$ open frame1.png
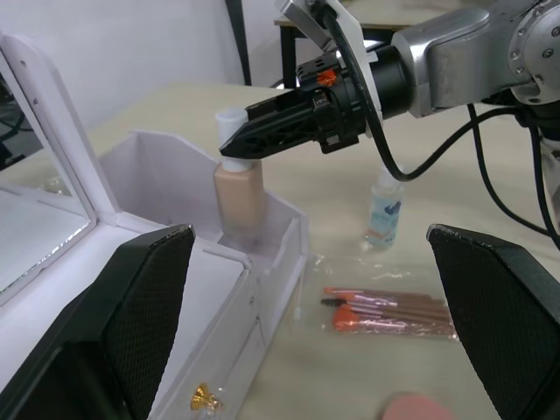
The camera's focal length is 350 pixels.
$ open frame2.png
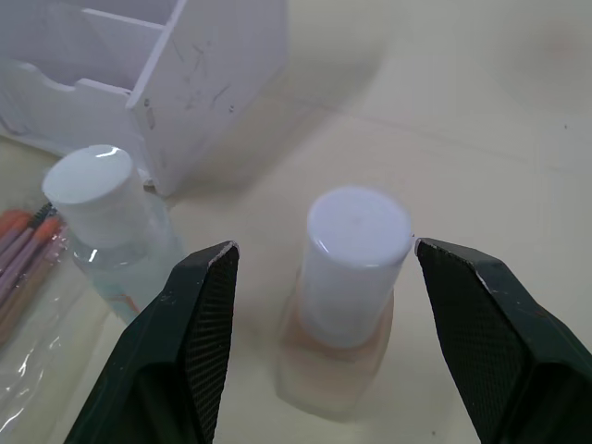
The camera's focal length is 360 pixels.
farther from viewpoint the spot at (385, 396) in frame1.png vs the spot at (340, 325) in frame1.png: spot at (340, 325) in frame1.png
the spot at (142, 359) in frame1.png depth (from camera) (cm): 6.6
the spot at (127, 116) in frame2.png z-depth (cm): 18.8
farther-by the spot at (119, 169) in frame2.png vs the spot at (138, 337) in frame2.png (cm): 3.6
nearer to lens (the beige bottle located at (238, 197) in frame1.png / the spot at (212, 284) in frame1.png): spot at (212, 284) in frame1.png
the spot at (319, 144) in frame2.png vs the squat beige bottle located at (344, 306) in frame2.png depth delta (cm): 17.5
